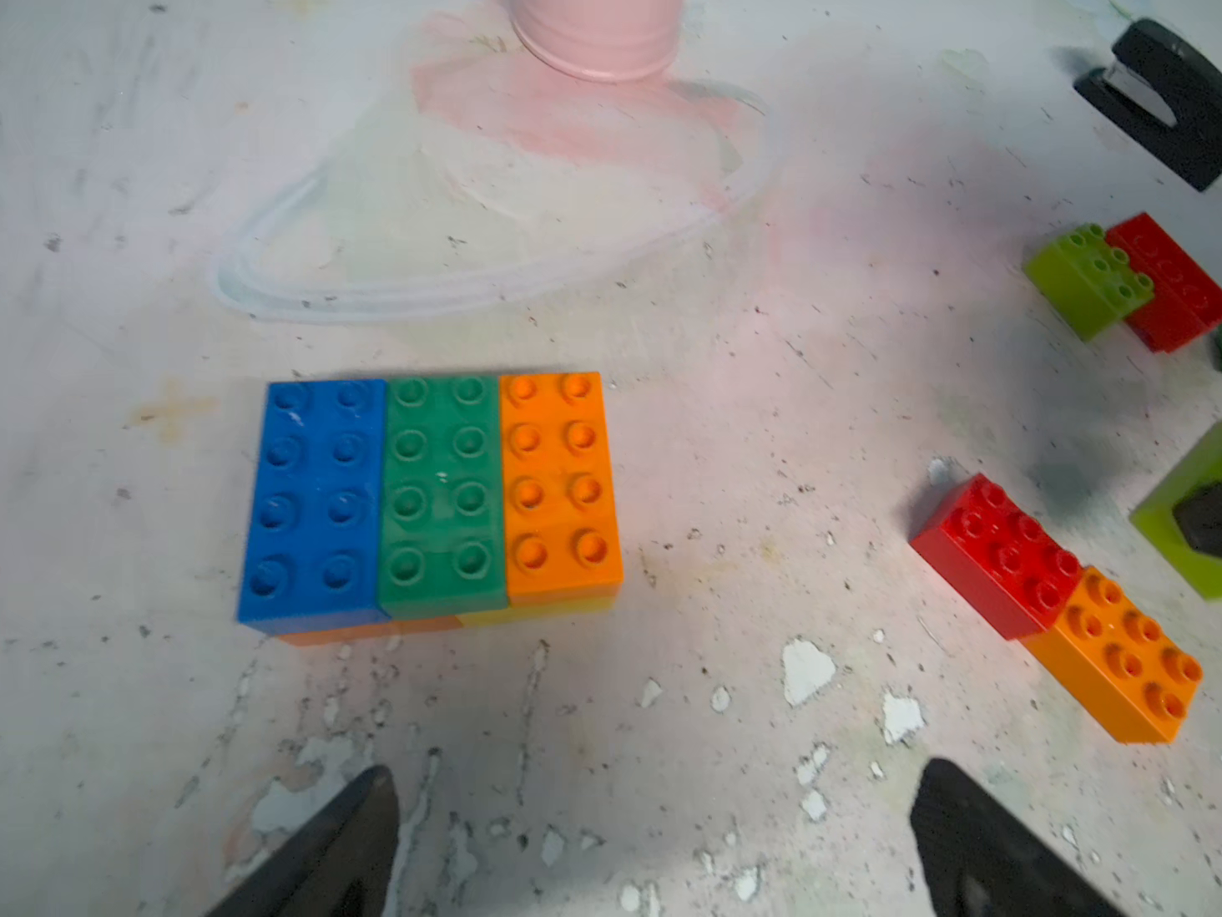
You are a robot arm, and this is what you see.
What does the orange brick @ x=561, y=532 measure across? (Unit: millimetres) Digits only.
Answer:
30
From end to end, how long is the blue brick @ x=316, y=493? (Unit: millimetres) Digits only.
Answer:
65
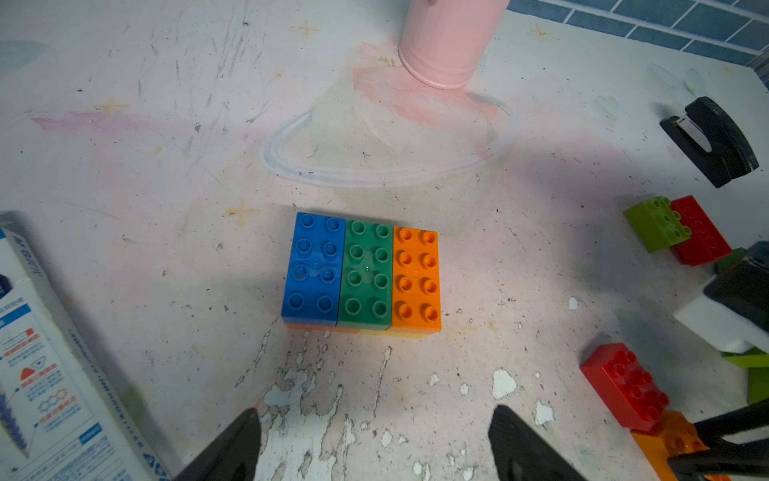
What does the green brick @ x=367, y=263 measure across? (Unit: millimetres) Digits only.
Answer:
31
From end to end, how long is the green brick @ x=367, y=263? (Unit: millimetres) Digits only.
Answer:
65
